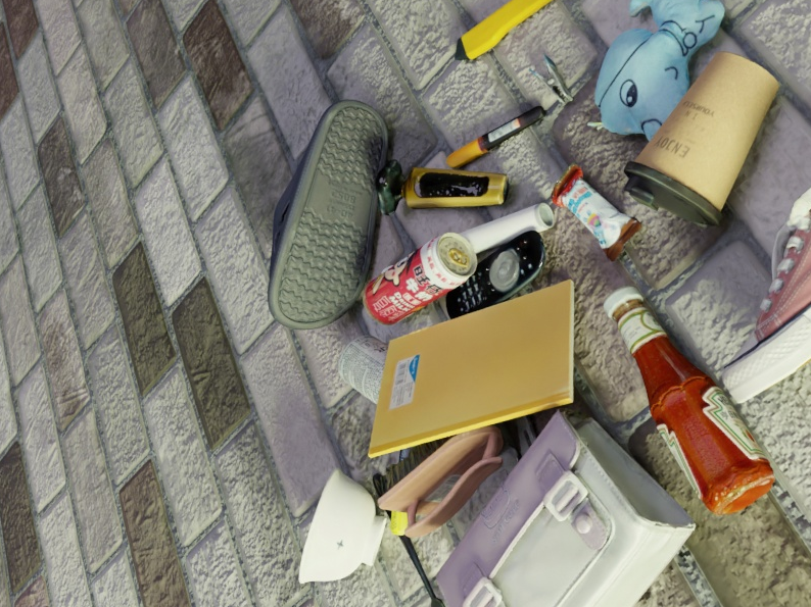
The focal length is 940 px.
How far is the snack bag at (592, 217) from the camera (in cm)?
87.3
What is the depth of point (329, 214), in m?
1.024
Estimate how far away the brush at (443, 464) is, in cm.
88.8
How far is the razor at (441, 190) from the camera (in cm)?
98.2
